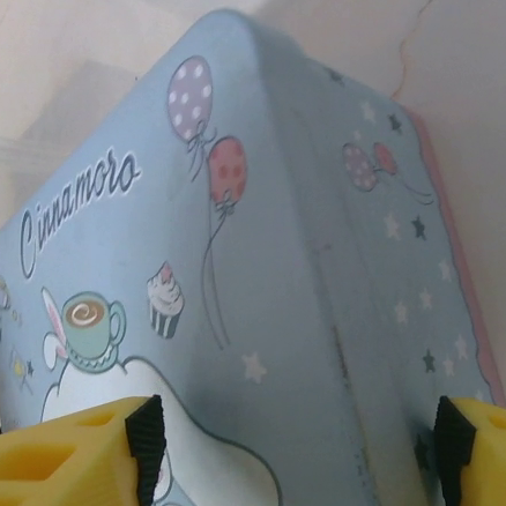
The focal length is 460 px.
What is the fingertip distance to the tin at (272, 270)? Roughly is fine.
About 0.03 meters
